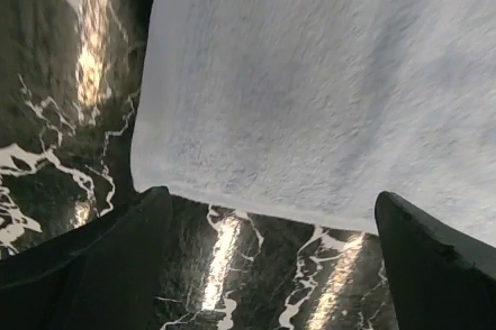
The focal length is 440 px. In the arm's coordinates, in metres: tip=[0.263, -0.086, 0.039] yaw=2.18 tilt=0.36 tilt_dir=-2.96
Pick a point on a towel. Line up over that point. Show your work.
Towel: at (417, 36)
Where the gripper would land: (261, 153)
Gap right in the image ≈ 0.057 m
Gap up in the image ≈ 0.047 m
Image right, in the arm's axes = (cos(yaw), sin(yaw)) = (cos(2.18), sin(2.18)) = (-0.572, 0.820)
Image up, in the arm's axes = (-sin(yaw), cos(yaw)) = (-0.820, -0.572)
Move = gap right · image right + gap up · image up = 0.057 · (-0.572, 0.820) + 0.047 · (-0.820, -0.572) = (-0.071, 0.020) m
New position = tip + move = (0.263, -0.086) + (-0.071, 0.020) = (0.192, -0.066) m
Length of the move = √((-0.071)² + 0.020²) = 0.074 m
Already lined up (within 0.02 m)? 0.074 ≥ 0.02, so no
